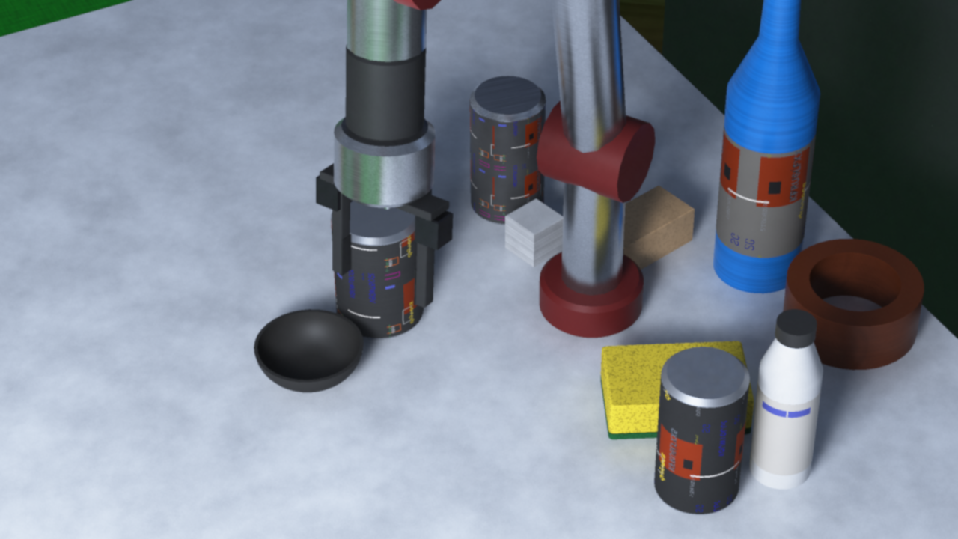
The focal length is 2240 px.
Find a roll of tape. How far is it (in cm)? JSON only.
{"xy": [863, 280], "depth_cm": 191.1}
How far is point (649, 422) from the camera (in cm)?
177.9
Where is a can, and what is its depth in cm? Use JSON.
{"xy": [379, 273], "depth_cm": 183.3}
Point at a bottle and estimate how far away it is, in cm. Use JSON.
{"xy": [787, 403], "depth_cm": 169.0}
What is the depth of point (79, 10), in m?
3.895
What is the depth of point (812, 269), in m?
1.881
